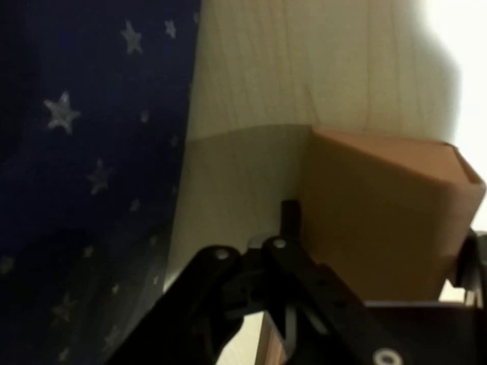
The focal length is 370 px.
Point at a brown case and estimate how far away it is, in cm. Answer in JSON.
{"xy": [393, 189], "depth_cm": 12.2}
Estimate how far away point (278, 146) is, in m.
0.164
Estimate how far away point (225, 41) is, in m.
0.148
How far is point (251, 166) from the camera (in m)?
0.166
